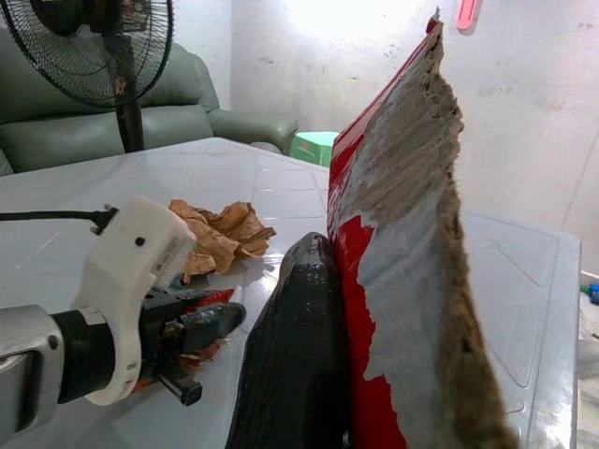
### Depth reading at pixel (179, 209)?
Roughly 45.3 centimetres

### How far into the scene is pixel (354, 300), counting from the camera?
Roughly 7.2 centimetres

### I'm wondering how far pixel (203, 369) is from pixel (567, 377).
Roughly 29.1 centimetres

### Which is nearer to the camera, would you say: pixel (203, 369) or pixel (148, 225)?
Pixel (148, 225)

